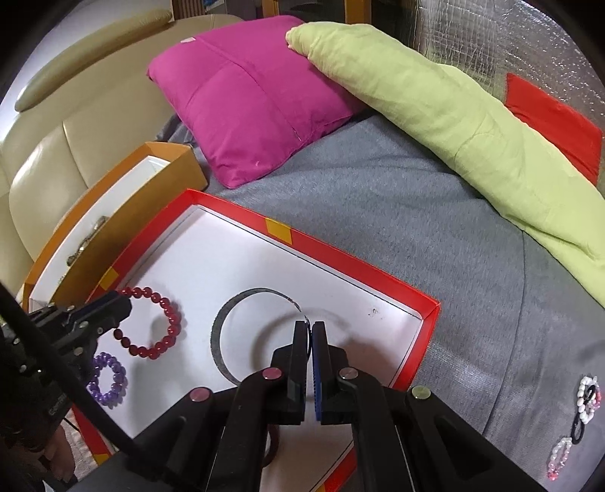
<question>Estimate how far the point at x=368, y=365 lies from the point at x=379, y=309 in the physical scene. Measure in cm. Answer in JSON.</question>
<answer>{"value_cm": 4.0}</answer>
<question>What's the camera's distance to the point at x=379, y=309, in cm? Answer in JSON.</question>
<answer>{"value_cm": 15.4}</answer>
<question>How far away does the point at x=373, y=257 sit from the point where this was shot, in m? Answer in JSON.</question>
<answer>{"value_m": 0.194}</answer>
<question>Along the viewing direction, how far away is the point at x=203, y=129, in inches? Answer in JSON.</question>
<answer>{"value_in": 9.9}</answer>
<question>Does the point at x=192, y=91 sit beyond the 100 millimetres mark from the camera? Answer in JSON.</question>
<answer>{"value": true}</answer>
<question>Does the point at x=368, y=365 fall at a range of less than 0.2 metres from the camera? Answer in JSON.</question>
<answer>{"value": true}</answer>
